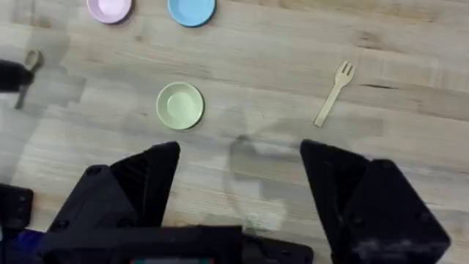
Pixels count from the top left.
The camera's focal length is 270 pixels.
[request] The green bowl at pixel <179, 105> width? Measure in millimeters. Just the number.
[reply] 80
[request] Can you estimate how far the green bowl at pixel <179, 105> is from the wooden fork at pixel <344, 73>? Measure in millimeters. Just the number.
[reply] 275
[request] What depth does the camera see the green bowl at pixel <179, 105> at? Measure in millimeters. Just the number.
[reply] 451
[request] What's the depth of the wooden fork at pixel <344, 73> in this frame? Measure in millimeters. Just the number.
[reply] 431
